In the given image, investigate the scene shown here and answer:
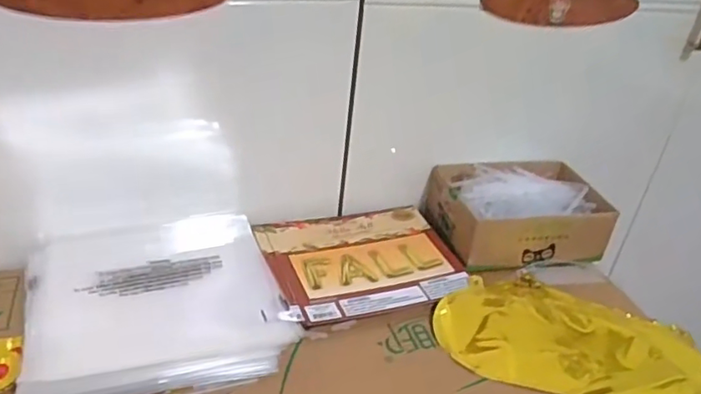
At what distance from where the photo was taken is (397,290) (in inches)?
24.65

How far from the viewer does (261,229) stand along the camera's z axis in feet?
2.279

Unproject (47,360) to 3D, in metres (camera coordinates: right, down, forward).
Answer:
(-0.247, 0.133, 0.485)

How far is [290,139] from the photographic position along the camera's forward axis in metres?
0.686

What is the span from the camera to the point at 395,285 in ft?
2.068

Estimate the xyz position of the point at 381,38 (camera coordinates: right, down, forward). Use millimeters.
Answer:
(33, -168, 635)

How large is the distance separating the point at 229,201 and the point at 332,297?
18.7 cm

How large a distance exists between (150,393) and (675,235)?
1.115 m

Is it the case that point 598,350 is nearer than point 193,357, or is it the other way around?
point 193,357

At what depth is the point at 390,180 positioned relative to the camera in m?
0.732

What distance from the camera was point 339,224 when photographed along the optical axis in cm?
71.9

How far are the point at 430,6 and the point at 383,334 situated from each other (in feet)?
1.128

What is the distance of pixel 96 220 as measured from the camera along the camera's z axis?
0.654m

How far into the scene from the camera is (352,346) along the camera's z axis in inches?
22.18

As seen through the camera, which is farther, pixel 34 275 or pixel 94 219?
pixel 94 219

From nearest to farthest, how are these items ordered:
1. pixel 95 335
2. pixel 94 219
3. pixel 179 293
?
1. pixel 95 335
2. pixel 179 293
3. pixel 94 219

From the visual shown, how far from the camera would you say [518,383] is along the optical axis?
546 mm

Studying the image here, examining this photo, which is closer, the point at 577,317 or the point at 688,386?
the point at 688,386

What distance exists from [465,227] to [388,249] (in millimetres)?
90

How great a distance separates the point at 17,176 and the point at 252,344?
0.302m

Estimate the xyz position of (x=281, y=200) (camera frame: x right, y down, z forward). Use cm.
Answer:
(-8.3, 0.5, 71.8)

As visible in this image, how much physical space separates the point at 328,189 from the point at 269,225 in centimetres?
8.4

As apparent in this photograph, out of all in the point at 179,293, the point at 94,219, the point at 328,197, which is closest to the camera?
the point at 179,293
